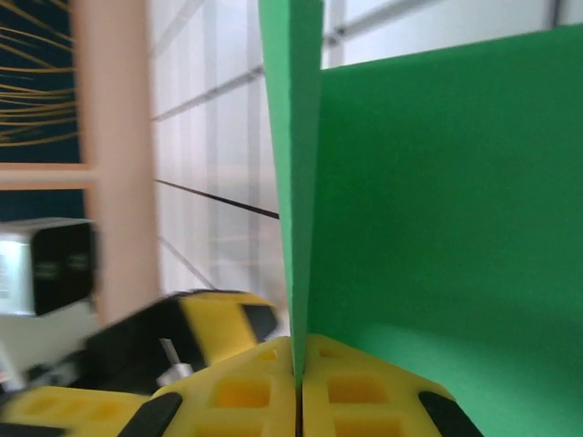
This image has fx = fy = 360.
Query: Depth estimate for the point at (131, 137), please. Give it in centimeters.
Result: 62.8 cm
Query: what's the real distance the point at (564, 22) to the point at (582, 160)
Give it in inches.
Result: 1.5 in
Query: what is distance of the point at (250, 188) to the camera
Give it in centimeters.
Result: 28.7 cm
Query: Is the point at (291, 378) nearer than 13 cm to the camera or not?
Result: yes
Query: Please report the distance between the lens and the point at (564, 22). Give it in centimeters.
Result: 9.7 cm
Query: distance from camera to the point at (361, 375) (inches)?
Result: 2.8 in
